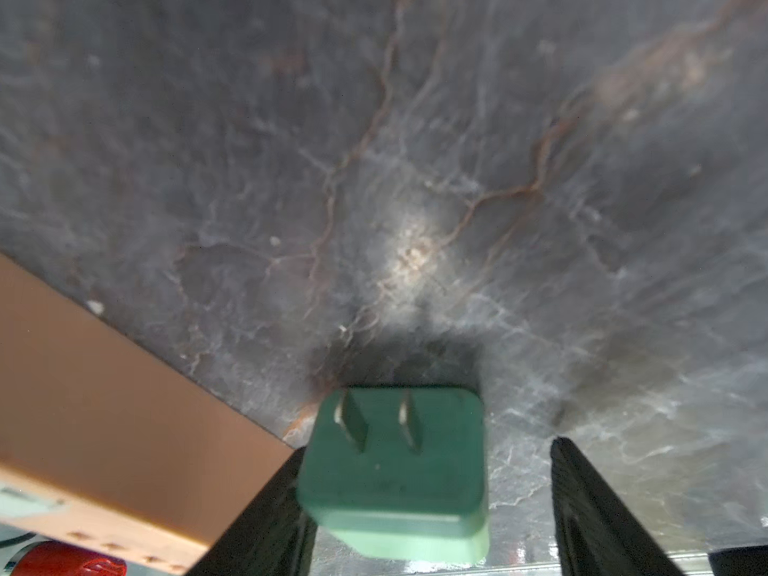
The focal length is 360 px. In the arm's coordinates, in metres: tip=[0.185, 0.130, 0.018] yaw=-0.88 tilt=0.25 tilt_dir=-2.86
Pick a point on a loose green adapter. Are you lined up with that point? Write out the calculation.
Loose green adapter: pixel (399, 494)
Going straight down, the gripper lands at: (434, 477)
Gap right in the picture: about -0.006 m
Gap up in the picture: about 0.021 m, ignoring height (the point only appears below the landing spot because of the viewpoint)
Picture right, in the arm's axes = (cos(yaw), sin(yaw)) = (cos(-0.88), sin(-0.88)) = (0.637, -0.771)
Picture up, in the arm's axes = (-sin(yaw), cos(yaw)) = (0.771, 0.637)
Move = gap right * picture right + gap up * picture up = -0.006 * (0.637, -0.771) + 0.021 * (0.771, 0.637) = (0.012, 0.018) m
New position = tip + move = (0.185, 0.130) + (0.012, 0.018) = (0.197, 0.148) m
Length of the move = sqrt(0.012^2 + 0.018^2) = 0.022 m
Lined up (within 0.02 m)? 0.022 >= 0.02, so no
